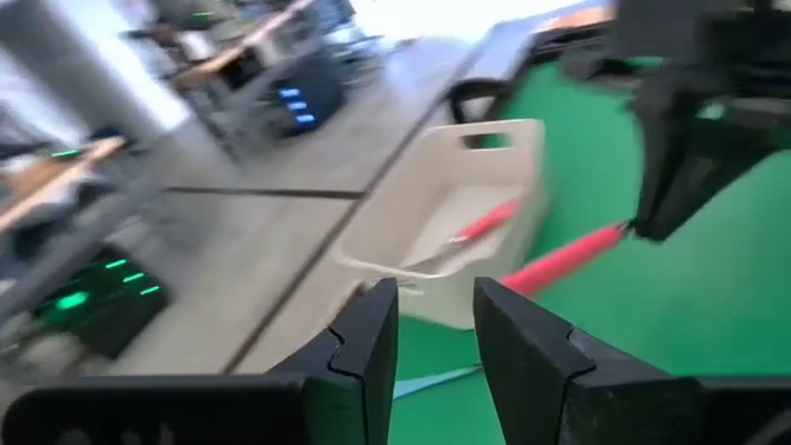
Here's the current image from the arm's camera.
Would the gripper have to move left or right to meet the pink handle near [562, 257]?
To bring the tool in line with the pink handle near [562, 257], nudge it right.
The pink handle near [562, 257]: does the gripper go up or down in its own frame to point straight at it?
For pointing at the pink handle near [562, 257], the required vertical shift in the gripper frame is down.
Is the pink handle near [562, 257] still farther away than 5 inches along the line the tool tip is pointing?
no
